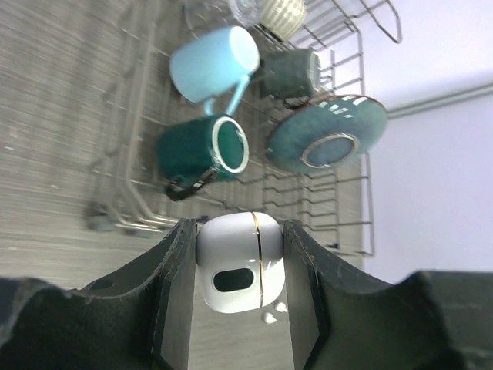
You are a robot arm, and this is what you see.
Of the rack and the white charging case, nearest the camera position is the white charging case.
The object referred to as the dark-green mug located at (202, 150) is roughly 11.6 centimeters long.
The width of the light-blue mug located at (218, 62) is 12.0 centimeters.
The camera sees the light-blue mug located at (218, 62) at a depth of 38.4 centimeters.
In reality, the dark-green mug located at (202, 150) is 7.9 centimeters wide.
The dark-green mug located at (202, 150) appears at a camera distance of 34.7 centimeters.
